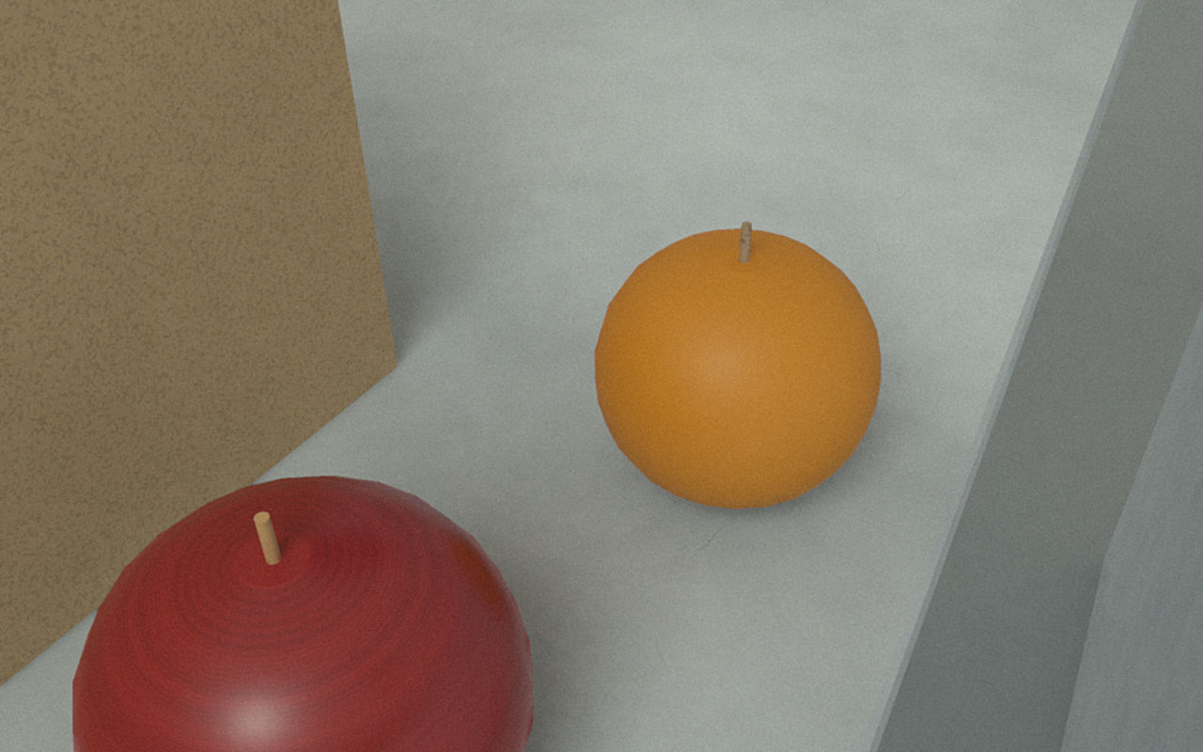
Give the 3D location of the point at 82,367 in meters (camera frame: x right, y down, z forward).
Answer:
(-0.114, -0.002, 0.263)

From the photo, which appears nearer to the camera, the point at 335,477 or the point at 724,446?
the point at 335,477

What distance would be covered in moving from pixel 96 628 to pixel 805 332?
6.29 inches

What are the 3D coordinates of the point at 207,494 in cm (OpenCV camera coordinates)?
(-10.2, 3.1, 31.1)

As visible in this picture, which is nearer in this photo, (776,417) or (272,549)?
(272,549)

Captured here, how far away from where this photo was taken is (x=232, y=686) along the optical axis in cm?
18.9

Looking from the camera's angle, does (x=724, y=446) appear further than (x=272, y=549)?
Yes

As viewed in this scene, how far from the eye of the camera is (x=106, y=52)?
24.0 cm

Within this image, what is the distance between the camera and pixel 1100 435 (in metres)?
1.700

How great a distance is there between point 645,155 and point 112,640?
302 millimetres

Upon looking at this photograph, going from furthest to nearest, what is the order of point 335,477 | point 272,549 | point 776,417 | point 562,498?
point 562,498
point 776,417
point 335,477
point 272,549

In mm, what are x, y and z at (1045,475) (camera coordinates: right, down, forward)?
(607, 136, 1642)

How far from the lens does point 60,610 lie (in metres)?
0.283

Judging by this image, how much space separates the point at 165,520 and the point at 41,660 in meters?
0.043

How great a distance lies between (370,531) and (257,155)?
11.6 centimetres

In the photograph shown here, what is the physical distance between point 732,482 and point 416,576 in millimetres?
100

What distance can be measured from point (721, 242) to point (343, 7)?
341mm

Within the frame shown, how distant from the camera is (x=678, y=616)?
28.9 cm

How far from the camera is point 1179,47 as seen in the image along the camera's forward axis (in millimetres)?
2637

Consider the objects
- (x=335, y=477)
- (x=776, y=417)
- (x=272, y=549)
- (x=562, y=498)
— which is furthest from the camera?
(x=562, y=498)

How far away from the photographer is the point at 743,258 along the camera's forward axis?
0.284m

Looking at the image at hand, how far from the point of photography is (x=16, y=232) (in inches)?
9.36

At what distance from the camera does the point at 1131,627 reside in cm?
102.2
